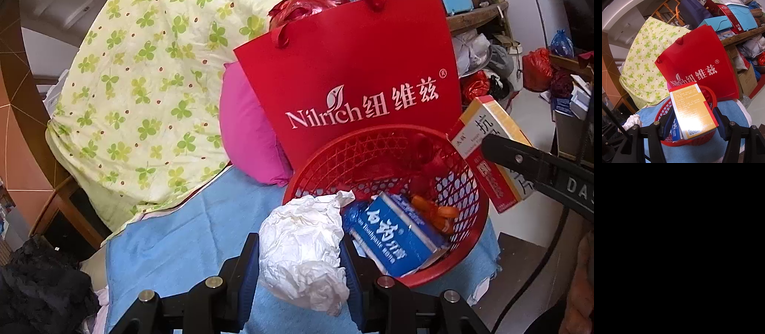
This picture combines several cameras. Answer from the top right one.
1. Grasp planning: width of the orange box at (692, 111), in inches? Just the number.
1.8
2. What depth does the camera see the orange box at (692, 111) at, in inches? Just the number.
3.9
